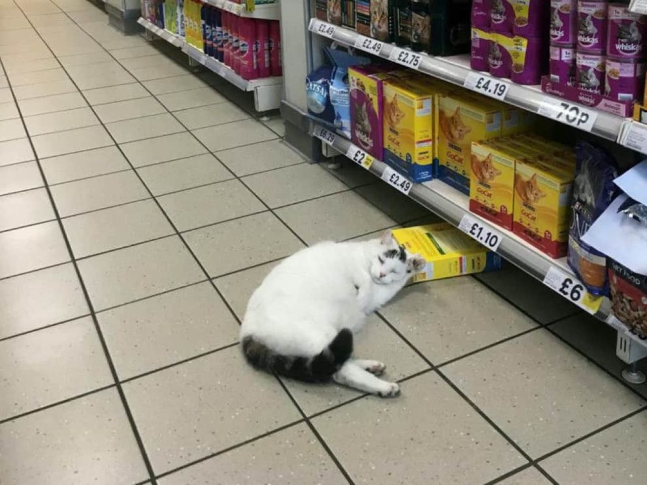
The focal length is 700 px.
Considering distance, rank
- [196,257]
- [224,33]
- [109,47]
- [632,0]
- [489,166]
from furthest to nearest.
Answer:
[109,47] → [224,33] → [196,257] → [489,166] → [632,0]

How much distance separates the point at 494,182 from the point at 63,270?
5.44ft

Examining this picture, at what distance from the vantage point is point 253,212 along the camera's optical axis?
10.1ft

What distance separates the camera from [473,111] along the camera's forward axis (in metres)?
2.39

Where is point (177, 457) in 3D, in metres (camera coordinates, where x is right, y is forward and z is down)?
(-0.38, 1.80, 0.56)

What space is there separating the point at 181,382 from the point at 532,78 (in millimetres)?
1368

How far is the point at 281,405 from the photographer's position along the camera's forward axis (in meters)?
1.96

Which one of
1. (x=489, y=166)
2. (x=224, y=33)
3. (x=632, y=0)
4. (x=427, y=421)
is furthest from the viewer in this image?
(x=224, y=33)

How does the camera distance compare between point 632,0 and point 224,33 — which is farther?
point 224,33

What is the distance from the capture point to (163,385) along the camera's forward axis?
206 cm

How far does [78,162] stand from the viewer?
3.78 meters

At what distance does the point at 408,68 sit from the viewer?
2.99 metres

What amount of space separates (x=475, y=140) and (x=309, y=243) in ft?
2.57

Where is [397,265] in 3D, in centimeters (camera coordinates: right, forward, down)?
(24, 229, 7)

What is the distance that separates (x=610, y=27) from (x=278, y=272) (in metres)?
1.17

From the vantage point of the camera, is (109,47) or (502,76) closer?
(502,76)

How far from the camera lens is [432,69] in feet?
7.86

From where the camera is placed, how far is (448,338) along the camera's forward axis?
220 centimetres

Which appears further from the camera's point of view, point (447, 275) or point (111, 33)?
point (111, 33)

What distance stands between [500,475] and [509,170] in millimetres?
955

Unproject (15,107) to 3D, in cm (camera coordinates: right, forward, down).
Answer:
(-211, 478, -92)

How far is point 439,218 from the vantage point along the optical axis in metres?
2.95

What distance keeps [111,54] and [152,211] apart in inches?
136
